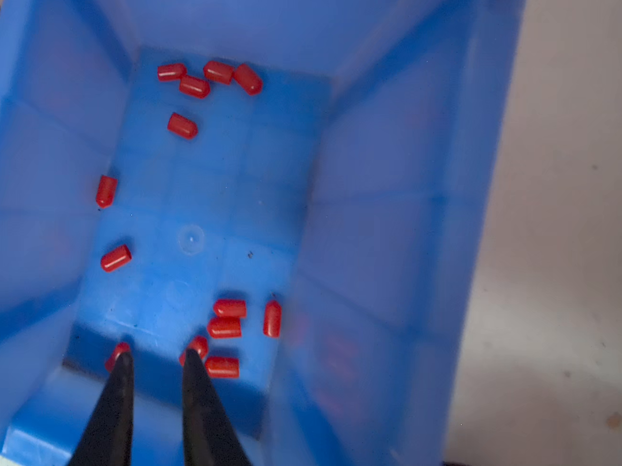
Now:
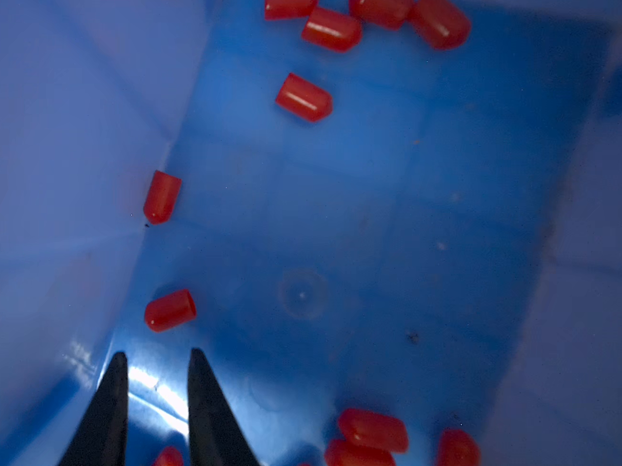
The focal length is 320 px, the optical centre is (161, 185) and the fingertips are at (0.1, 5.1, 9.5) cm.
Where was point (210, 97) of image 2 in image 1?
[130, 128]
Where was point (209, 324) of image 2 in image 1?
[139, 263]
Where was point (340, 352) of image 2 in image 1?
[213, 269]
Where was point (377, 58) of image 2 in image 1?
[220, 101]
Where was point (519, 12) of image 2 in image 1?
[289, 72]
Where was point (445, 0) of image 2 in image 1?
[249, 68]
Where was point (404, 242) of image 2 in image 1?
[242, 202]
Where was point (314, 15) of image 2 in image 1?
[184, 79]
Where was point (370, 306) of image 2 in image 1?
[228, 241]
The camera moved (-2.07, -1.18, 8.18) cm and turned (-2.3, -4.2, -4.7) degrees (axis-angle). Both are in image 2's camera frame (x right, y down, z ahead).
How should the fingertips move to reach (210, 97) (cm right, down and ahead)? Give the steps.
Match in image 1: (130, 128)
Lens distortion: small
With the camera's turn undone = (130, 128) rotated by (2.3, 4.2, 4.7) degrees = (159, 113)
Parallax in x = 159 − 210 = -51 px
Pixels from centre = 159 − 161 = -2 px
Depth = (focal length × move right − pixels from centre × move ahead) / parallax = (320 × (-2.07) − (-2) × 8.18) / (-51) = (-662.4 − (-16.36)) / (-51) = -646.04 / (-51) = 12.7 cm
Right of the camera ≈ 2.0 cm
Down from the camera ≈ -3.2 cm
Offset = (right, down, depth) − fingertips = (2.0, -3.2, 12.7) − (0.1, 5.1, 9.5) = (1.9, -8.3, 3.2) cm
If I closed now, would that point be between the fingertips? no
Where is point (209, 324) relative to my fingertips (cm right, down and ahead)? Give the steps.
Match in image 1: (139, 263)
Lens distortion: small
With the camera's turn undone = (139, 263) rotated by (2.3, 4.2, 4.7) degrees = (157, 248)
Parallax in y = 248 − 324 = -76 px
Pixels from centre = 248 − 185 = 63 px
Depth = (focal length × move down − pixels from centre × move ahead) / parallax = (320 × (-1.18) − 63 × 8.18) / (-76) = (-377.6 − 515.34) / (-76) = -892.94 / (-76) = 11.7 cm
Right of the camera ≈ 1.8 cm
Down from the camera ≈ 4.8 cm
Offset = (right, down, depth) − fingertips = (1.8, 4.8, 11.7) − (0.1, 5.1, 9.5) = (1.7, -0.3, 2.2) cm
If I closed now, would that point be between the fingertips? no
